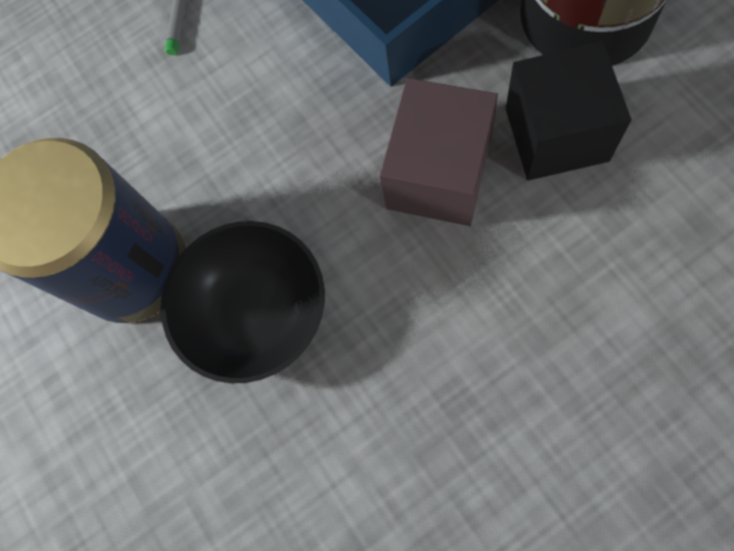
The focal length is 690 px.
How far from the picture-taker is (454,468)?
15.25 inches

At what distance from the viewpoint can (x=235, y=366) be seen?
0.403m

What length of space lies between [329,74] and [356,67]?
18 mm

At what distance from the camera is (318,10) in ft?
1.558

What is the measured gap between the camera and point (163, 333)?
428 millimetres

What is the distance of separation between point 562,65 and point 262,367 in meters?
0.244

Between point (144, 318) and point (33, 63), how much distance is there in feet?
0.714

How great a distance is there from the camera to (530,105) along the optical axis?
38.8 cm

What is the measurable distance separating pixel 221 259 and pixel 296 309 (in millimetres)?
57

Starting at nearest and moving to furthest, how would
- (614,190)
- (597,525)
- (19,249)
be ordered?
(19,249) < (597,525) < (614,190)

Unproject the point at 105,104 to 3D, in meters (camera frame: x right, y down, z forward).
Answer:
(-0.181, -0.118, 0.480)

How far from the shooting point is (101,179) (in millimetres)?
338

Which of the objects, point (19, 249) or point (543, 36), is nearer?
point (19, 249)

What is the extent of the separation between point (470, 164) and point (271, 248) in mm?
130

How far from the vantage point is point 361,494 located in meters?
0.389

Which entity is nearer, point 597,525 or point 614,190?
point 597,525

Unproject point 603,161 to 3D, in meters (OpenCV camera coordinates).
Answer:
(0.146, -0.071, 0.426)

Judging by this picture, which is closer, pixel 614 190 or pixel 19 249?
pixel 19 249

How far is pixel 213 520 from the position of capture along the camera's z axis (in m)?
0.393

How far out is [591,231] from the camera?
41.8cm

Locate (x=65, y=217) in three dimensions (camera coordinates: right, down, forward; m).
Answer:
(-0.145, -0.028, 0.334)

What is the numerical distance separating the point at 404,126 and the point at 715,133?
198mm

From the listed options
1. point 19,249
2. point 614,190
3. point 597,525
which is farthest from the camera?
point 614,190
